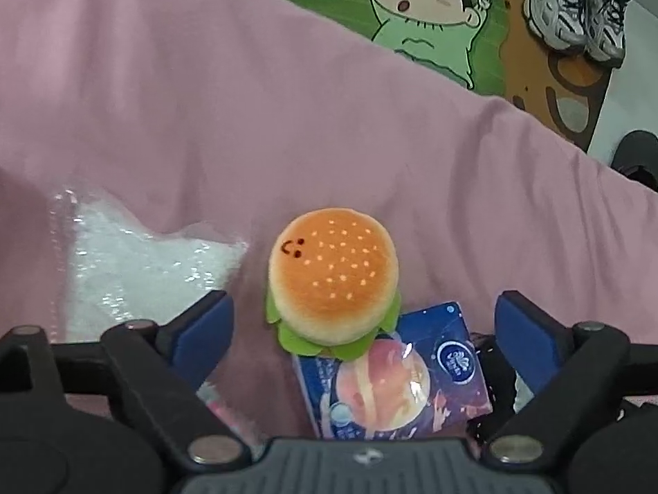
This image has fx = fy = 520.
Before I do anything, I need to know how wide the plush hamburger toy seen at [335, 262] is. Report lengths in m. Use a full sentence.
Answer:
The real width of the plush hamburger toy seen at [335, 262] is roughly 0.044 m.
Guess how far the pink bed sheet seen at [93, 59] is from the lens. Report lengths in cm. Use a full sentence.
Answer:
The pink bed sheet seen at [93, 59] appears at a camera distance of 19.4 cm.
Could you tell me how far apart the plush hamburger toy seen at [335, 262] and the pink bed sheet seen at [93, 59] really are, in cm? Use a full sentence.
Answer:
From the plush hamburger toy seen at [335, 262] to the pink bed sheet seen at [93, 59] it is 13.3 cm.
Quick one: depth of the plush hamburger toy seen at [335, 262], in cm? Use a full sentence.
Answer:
The plush hamburger toy seen at [335, 262] appears at a camera distance of 17.5 cm.
